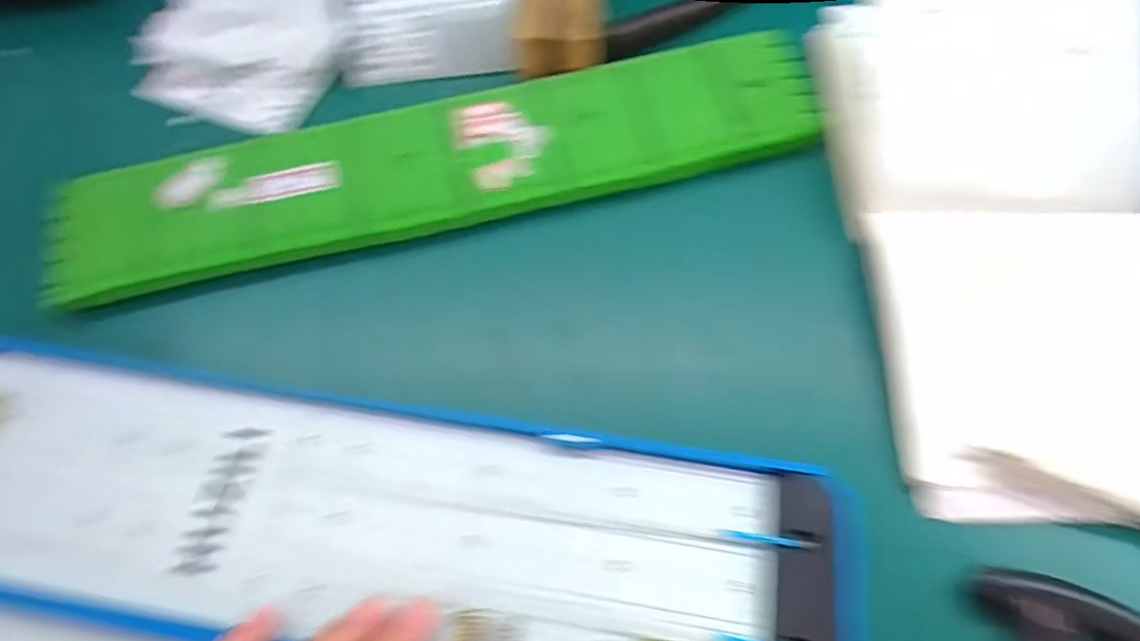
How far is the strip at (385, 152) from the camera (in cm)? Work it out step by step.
Endpoints: (43, 250), (809, 84)
Real size ≈ 36.1 cm
Apparent size = sqrt((809 - 43)^2 + (250 - 84)^2) = 784 px
Focal length ≈ 650 px
Distance = focal length * real size / apparent size = 650 * 36.1 / 784 = 29.9 cm
